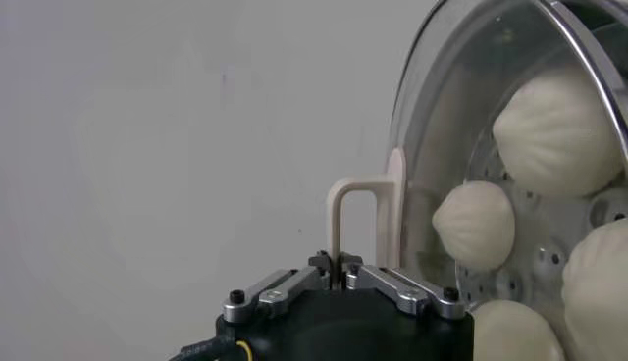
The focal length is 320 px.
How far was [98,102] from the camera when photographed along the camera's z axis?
493 mm

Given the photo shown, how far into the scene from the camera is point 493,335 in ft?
0.693

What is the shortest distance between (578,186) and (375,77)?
362 mm

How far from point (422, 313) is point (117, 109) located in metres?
0.529

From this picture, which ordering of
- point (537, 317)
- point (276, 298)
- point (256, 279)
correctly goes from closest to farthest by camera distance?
point (276, 298) → point (537, 317) → point (256, 279)

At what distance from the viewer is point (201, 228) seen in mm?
519

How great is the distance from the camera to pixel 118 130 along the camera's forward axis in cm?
49.8

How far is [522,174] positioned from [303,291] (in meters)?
0.149

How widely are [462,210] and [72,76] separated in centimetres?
57.3

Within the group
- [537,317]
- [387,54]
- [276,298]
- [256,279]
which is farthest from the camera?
[256,279]

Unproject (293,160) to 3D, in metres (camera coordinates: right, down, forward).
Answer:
(-0.037, -0.037, 0.509)

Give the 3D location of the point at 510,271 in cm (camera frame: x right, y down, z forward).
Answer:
(15.3, 6.9, 25.3)

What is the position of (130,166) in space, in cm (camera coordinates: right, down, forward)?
(-29.5, -2.7, 50.5)

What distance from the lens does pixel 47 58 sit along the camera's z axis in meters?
0.484

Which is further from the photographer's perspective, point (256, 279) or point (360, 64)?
point (256, 279)

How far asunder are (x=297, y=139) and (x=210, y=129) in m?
0.136

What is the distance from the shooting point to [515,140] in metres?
0.188

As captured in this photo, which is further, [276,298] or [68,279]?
[68,279]

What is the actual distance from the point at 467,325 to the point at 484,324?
10.1 cm

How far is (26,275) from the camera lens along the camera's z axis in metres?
0.521

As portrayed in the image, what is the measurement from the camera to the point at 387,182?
0.236 meters

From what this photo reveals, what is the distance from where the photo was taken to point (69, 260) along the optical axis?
0.520m

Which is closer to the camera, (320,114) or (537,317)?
(537,317)
